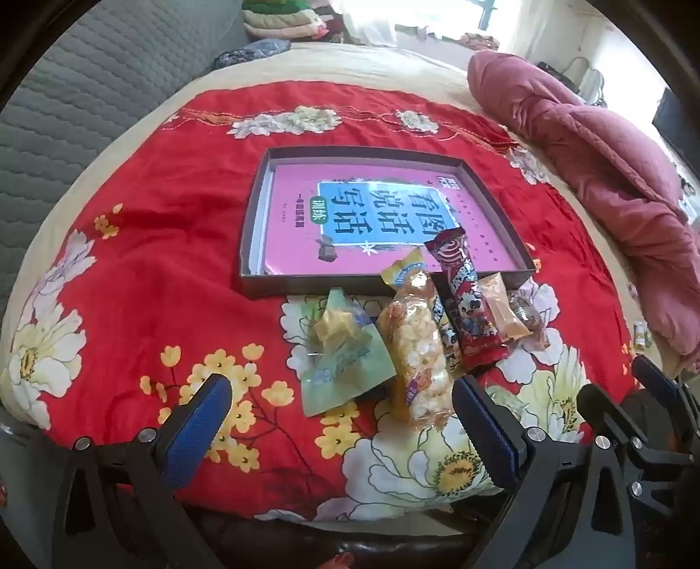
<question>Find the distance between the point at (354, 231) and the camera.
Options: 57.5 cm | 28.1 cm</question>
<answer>28.1 cm</answer>
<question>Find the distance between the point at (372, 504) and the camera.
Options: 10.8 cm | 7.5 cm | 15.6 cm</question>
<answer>15.6 cm</answer>
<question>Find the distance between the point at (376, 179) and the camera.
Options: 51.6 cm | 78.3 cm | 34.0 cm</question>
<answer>34.0 cm</answer>
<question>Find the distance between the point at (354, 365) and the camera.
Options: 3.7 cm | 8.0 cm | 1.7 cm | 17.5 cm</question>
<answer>17.5 cm</answer>
